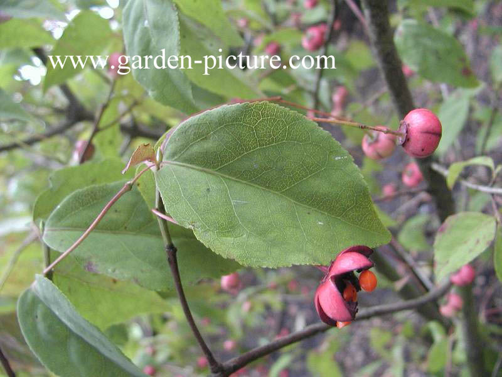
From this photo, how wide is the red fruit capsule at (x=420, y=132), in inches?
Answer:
It measures about 0.5 in.
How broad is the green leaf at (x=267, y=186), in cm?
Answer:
My estimate is 3.9 cm.
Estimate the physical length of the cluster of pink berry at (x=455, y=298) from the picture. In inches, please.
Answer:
That's around 1.0 in.
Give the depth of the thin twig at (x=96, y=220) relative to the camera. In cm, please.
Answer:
Estimated at 18.4 cm.
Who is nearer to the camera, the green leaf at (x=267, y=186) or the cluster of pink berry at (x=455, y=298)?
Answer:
The green leaf, it seems.
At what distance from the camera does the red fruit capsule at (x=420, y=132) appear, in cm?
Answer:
Around 17.9 cm.
